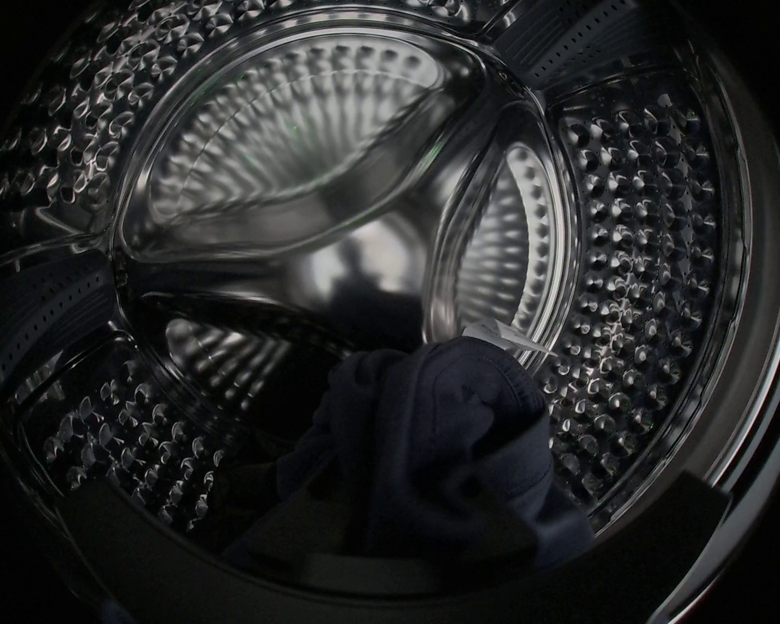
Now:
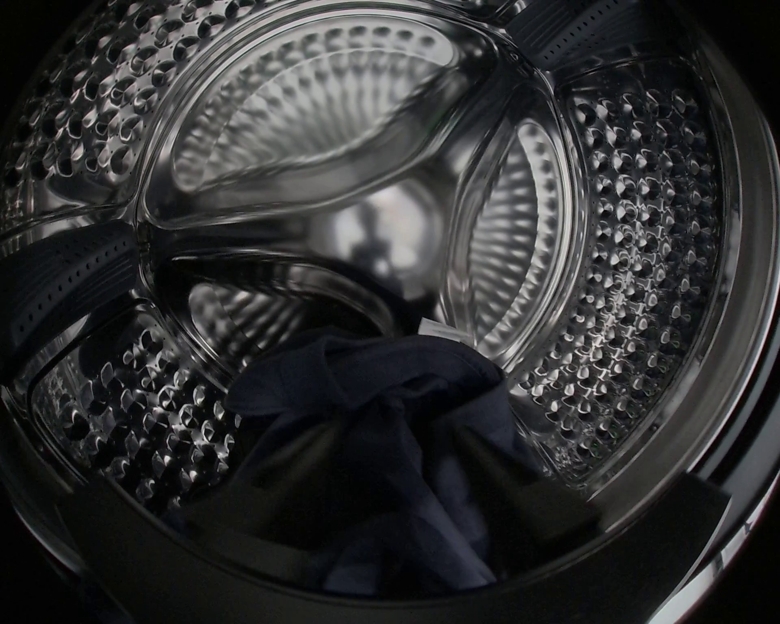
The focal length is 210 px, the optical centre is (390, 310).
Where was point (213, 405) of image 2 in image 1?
[192, 442]
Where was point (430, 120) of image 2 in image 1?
[415, 145]
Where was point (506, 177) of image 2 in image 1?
[496, 203]
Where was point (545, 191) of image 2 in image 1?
[536, 217]
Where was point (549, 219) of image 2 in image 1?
[541, 246]
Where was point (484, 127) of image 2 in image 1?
[471, 152]
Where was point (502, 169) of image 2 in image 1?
[491, 195]
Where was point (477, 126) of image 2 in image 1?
[464, 151]
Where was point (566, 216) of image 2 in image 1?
[559, 243]
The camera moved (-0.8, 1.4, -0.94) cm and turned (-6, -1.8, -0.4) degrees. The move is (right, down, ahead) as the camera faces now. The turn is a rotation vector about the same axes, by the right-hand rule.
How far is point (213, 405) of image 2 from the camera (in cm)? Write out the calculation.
Match in image 1: (192, 442)
Lens distortion: too large to triangulate
Depth by eye ≈ 18.1 cm
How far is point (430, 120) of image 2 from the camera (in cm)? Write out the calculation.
Match in image 1: (415, 145)
Lens distortion: too large to triangulate
Depth by eye ≈ 12.3 cm
